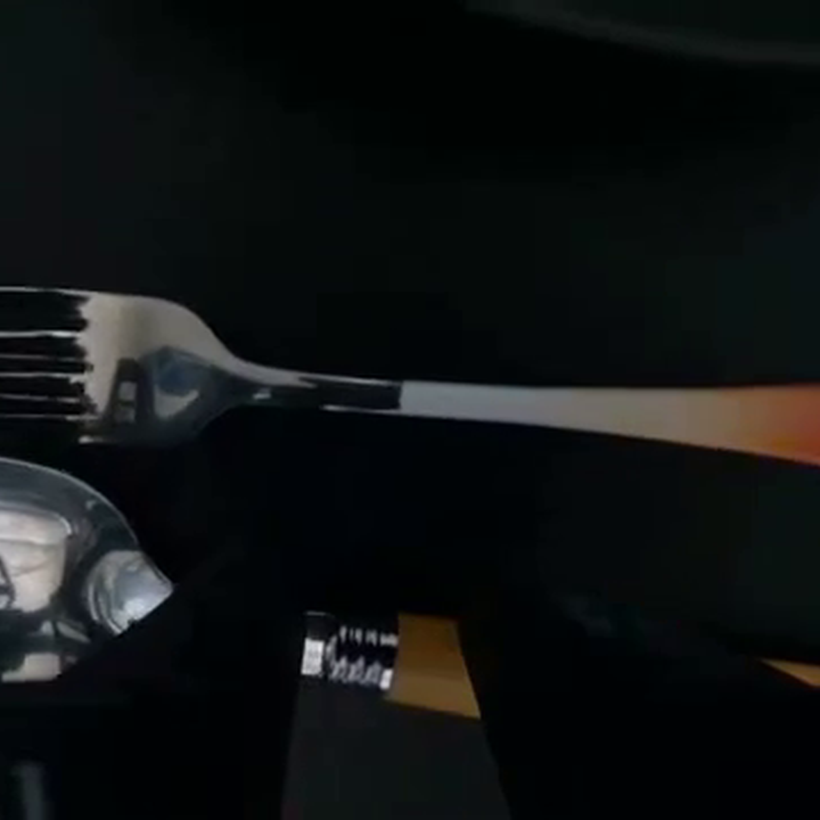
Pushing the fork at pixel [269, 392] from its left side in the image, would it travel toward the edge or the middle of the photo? The middle
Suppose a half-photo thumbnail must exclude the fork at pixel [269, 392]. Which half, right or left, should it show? Right
